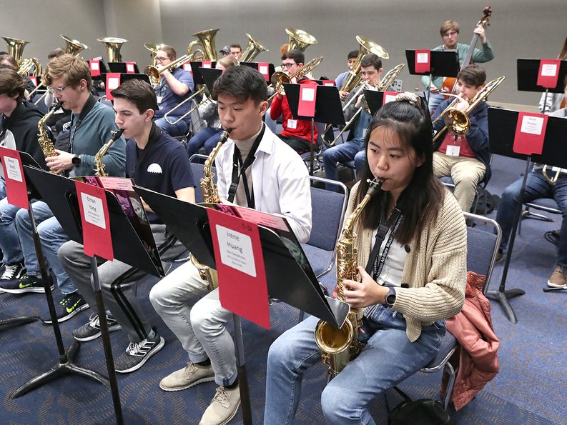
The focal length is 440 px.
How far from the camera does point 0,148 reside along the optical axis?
223 cm

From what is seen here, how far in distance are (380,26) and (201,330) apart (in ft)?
30.2

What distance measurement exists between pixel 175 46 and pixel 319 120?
38.2 feet

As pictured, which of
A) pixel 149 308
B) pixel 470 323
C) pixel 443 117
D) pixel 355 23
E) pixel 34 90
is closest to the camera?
pixel 470 323

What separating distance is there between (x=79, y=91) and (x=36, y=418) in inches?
81.0

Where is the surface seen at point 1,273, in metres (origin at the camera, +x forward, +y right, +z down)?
(3.68, -2.34, 0.51)

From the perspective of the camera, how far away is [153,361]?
2678 mm

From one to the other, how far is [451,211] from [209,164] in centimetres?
129

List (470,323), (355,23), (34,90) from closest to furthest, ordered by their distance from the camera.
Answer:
1. (470,323)
2. (34,90)
3. (355,23)

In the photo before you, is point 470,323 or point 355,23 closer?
point 470,323

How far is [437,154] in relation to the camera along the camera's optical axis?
420 cm

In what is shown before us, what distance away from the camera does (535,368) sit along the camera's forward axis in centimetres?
257

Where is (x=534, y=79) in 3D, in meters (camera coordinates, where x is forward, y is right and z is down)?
(4.87, 2.75, -1.46)

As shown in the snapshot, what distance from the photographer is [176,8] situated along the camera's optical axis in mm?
14058

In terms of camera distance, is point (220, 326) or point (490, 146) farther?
point (490, 146)

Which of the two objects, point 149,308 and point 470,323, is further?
point 149,308

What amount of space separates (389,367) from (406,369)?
8cm

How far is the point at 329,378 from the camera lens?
1950mm

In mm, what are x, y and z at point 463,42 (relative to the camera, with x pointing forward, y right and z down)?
(8474, 3435, -3244)

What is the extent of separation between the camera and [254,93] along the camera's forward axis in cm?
215

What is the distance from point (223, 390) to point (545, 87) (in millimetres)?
4564

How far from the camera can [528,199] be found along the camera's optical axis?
360cm

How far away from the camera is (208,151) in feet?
16.7
